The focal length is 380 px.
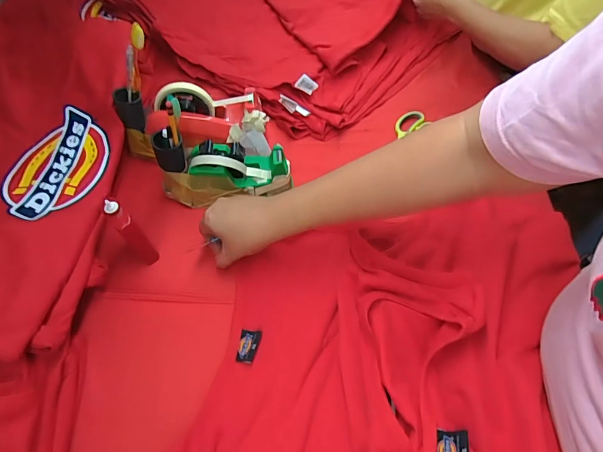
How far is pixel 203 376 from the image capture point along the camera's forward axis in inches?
18.41

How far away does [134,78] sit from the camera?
1.876 feet

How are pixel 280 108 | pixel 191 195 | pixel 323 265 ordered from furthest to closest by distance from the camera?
pixel 280 108
pixel 191 195
pixel 323 265

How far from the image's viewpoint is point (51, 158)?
575 millimetres

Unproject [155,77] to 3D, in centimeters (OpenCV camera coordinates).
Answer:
(-28.2, -28.8, 74.4)

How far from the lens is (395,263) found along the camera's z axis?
49.0 cm

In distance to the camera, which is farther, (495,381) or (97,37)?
(97,37)

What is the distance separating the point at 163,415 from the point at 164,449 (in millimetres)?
37

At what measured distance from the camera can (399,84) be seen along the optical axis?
747 millimetres

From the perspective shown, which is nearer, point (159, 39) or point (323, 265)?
point (323, 265)

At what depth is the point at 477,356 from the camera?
0.44 meters

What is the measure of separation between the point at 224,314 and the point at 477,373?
0.31 meters

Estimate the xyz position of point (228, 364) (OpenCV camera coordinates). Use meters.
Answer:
(-0.089, 0.169, 0.470)

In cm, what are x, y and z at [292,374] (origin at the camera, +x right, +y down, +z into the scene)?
(-1.1, 17.8, 46.1)

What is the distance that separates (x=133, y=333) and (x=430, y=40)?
0.78 meters

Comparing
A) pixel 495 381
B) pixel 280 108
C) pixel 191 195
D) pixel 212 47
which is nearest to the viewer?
pixel 495 381

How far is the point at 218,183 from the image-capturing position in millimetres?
567

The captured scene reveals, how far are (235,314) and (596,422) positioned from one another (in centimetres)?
37.8

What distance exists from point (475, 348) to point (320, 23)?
0.68 m

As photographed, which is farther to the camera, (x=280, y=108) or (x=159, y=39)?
(x=159, y=39)

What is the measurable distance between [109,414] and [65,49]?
1.831ft

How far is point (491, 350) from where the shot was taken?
44.3cm

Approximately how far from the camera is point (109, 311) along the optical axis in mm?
508
